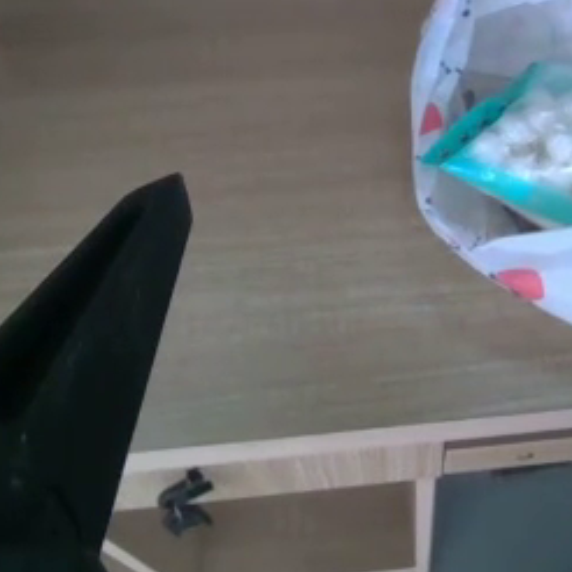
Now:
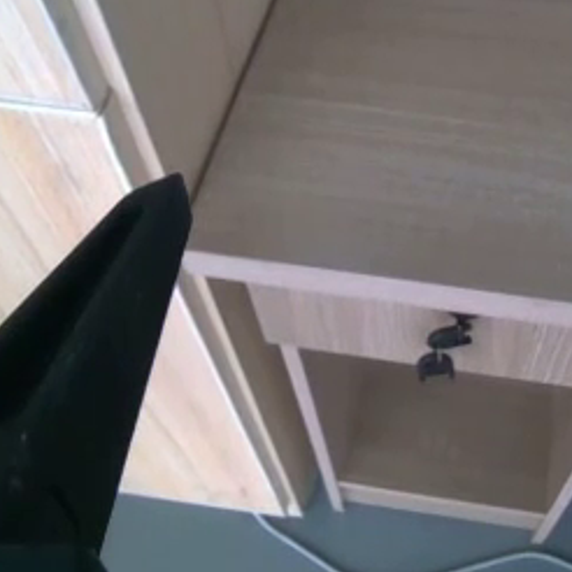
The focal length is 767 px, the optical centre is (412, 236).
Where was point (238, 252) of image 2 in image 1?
out of view
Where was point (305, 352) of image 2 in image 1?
hidden
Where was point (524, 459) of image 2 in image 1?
[384, 515]
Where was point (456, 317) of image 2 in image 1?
[186, 468]
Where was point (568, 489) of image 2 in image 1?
[422, 546]
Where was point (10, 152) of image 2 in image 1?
out of view
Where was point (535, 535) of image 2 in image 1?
out of view
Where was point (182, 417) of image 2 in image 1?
out of view
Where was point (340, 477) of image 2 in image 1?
out of view
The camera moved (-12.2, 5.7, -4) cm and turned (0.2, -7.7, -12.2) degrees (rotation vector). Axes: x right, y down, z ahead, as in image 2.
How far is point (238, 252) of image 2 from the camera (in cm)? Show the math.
Match in image 1: out of view, so can't triangulate
Depth by eye ≈ 46.2 cm
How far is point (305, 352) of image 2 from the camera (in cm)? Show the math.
Match in image 1: hidden, so can't triangulate
Depth by eye ≈ 66.0 cm
